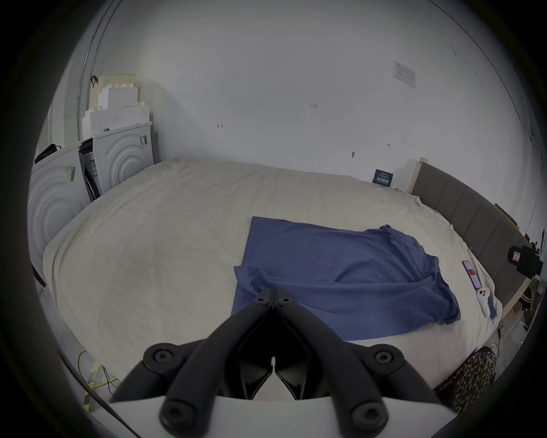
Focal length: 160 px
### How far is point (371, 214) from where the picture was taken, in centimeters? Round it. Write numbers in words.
sixty-one centimetres

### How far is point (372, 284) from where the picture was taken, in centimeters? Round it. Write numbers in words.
thirty-two centimetres

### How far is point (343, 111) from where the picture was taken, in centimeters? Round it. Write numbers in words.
eighty-seven centimetres

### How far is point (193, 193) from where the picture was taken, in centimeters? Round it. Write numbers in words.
fifty-nine centimetres

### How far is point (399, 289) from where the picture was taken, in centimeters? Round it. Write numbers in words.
thirty centimetres

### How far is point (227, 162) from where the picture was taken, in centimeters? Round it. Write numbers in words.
one hundred four centimetres

